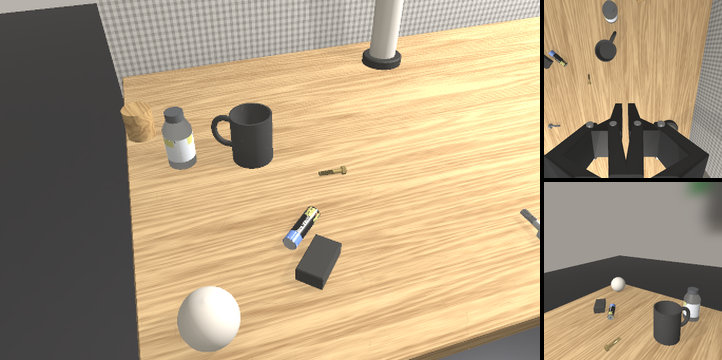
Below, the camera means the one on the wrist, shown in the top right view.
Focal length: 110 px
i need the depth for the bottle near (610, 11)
32.1 cm

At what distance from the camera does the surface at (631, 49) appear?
45.4 cm

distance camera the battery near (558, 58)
41.3 cm

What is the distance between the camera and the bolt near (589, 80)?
46.5 cm

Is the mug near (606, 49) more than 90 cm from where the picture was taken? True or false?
false

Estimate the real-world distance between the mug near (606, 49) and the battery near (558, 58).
18.7 cm

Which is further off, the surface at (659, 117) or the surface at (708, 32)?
the surface at (659, 117)

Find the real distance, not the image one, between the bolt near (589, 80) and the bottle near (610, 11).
26.1 cm

